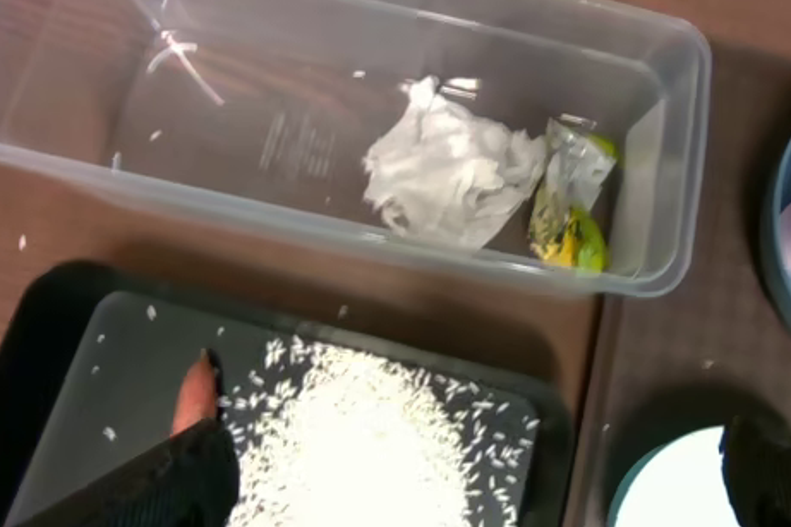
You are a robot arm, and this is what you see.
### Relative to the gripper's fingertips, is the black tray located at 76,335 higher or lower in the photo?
Higher.

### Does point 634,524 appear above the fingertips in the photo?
No.

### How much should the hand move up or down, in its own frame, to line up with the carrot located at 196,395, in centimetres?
11.7 centimetres down.

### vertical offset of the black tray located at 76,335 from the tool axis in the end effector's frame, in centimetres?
9.7 centimetres down.

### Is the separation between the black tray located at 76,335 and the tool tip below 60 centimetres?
Yes.

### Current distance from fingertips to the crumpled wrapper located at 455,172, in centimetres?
Approximately 17.2 centimetres.

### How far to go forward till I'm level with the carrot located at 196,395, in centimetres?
Approximately 14.7 centimetres.

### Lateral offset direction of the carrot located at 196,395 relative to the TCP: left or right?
Left.

